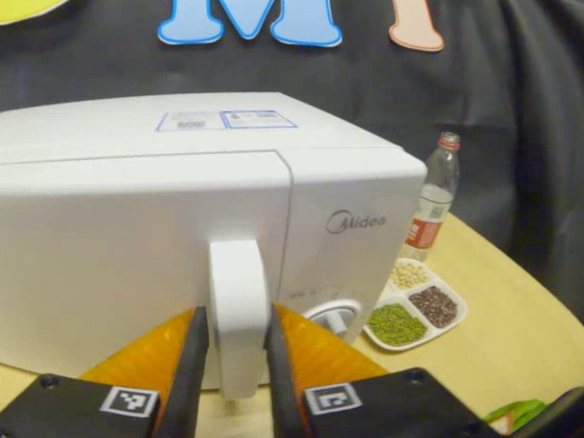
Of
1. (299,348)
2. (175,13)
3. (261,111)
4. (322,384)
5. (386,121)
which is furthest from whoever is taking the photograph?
(386,121)

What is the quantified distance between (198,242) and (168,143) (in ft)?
0.195

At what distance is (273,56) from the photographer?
1.652 ft

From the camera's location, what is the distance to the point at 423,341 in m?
0.330

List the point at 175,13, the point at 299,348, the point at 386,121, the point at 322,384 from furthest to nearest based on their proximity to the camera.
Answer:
the point at 386,121 > the point at 175,13 > the point at 299,348 > the point at 322,384

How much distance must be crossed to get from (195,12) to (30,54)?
0.331 meters

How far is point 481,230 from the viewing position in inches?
30.97

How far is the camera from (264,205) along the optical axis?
0.416 ft

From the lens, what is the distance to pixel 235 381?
0.498 ft

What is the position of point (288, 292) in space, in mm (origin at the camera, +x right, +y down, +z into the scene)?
(-1, 47, 168)

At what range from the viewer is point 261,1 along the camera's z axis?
0.436 metres

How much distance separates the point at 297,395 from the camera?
0.263ft

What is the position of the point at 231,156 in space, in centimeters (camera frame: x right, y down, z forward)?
(-2.6, -3.1, 12.7)

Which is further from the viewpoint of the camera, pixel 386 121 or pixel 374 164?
pixel 386 121

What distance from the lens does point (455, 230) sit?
582 mm

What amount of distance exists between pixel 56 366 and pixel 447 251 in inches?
23.48

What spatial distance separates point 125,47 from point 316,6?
39.7 cm

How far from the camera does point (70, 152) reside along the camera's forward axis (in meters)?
0.117

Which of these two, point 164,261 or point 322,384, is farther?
point 164,261

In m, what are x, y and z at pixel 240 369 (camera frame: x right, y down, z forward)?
(-0.022, 0.092, 0.142)

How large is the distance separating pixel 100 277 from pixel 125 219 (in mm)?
42

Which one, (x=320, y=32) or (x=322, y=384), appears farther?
(x=320, y=32)

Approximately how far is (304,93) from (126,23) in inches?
15.14
